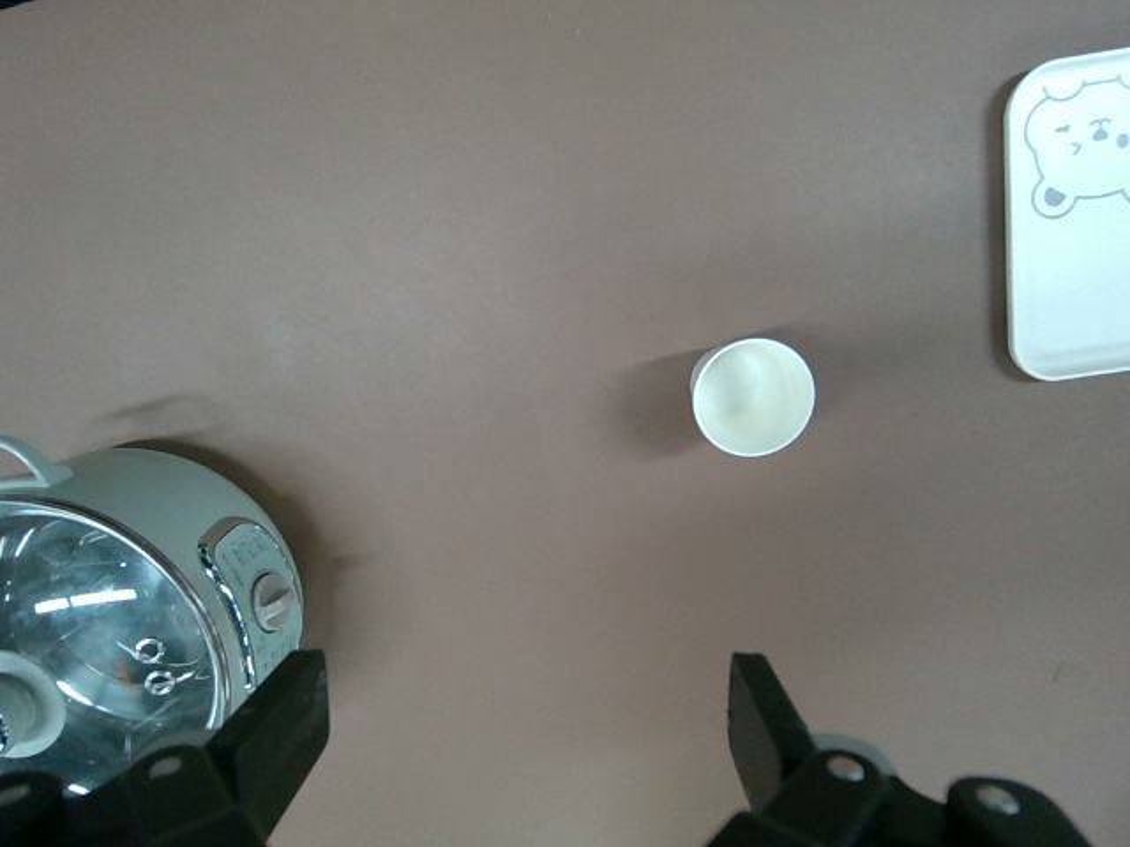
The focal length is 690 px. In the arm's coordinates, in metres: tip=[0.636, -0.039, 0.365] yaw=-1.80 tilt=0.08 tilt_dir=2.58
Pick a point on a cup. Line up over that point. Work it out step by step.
Cup: pixel (751, 387)
Going straight down, the gripper lands at: (570, 432)
Offset right in the image: about 0.138 m
Offset up in the image: about 0.033 m
Image right, in the arm's axes = (cos(yaw), sin(yaw)) = (cos(-1.80), sin(-1.80)) = (-0.227, -0.974)
Image up, in the arm's axes = (-sin(yaw), cos(yaw)) = (0.974, -0.227)
Move = offset right * image right + offset up * image up = 0.138 * (-0.227, -0.974) + 0.033 * (0.974, -0.227) = (0.001, -0.142) m
Goal = tip + move = (0.636, -0.039) + (0.001, -0.142) = (0.637, -0.181) m
Distance to move = sqrt(0.001^2 + (-0.142)^2) = 0.142 m
Lined up already (within 0.02 m)? 0.142 >= 0.02, so no
